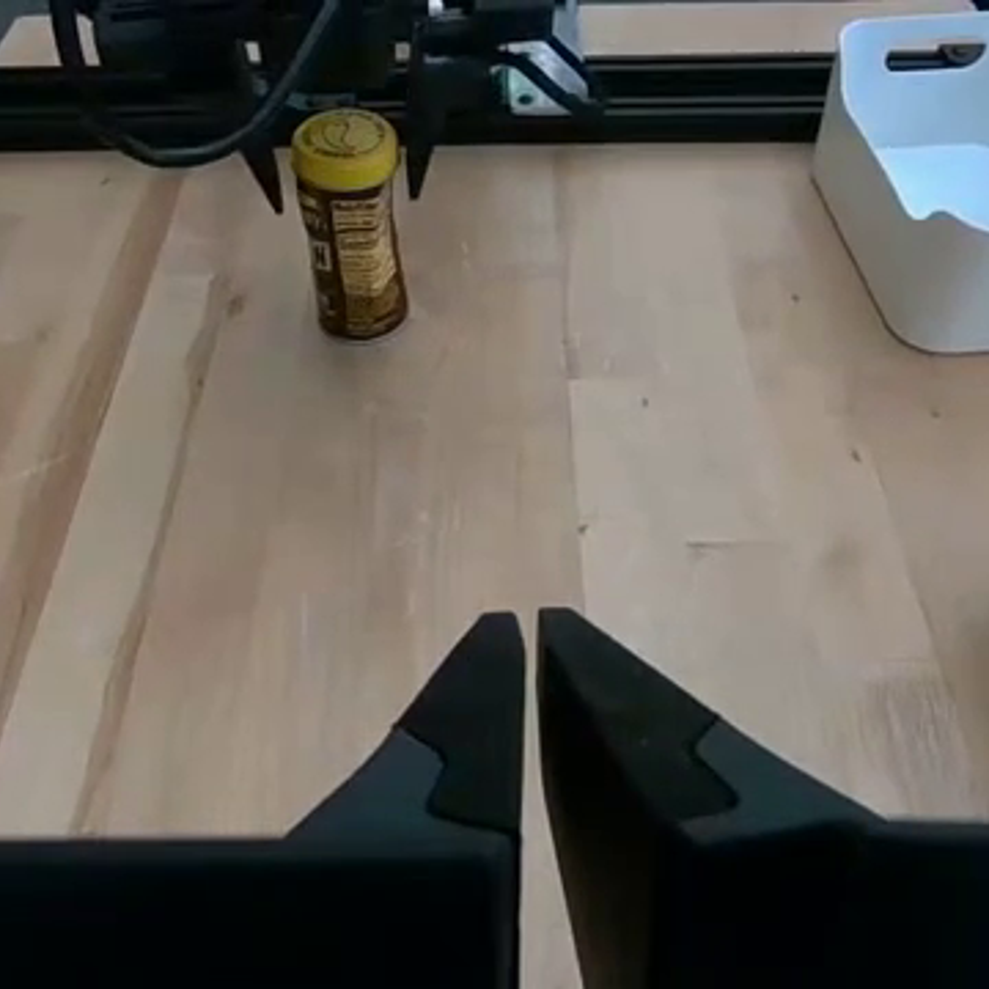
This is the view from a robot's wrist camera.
[request] narrower than 1.4 in, the yellow lid at pixel (347,138)?
[reply] No
[request] Need depth of the yellow lid at pixel (347,138) from the camera. (in inches) Use a full sentence.
[reply] The yellow lid at pixel (347,138) lies at roughly 15.7 in from the camera.
